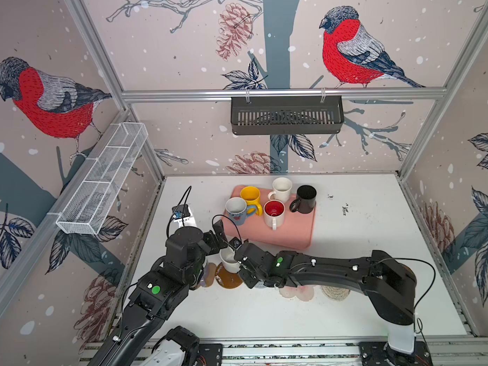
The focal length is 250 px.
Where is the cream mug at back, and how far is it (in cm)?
(282, 186), 109.7 cm
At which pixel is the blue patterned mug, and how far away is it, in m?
(236, 218), 0.984 m
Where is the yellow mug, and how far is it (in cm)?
(252, 194), 105.9 cm
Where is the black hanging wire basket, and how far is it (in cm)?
(250, 116), 96.3 cm
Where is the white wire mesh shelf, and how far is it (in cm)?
(86, 211), 70.9 cm
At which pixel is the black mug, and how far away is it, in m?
(304, 202), 1.043 m
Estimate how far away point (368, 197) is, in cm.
114.9
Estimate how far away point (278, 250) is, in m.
0.987
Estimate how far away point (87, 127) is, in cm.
80.7
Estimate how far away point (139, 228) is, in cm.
110.0
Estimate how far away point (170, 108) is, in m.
1.021
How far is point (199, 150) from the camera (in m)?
1.171
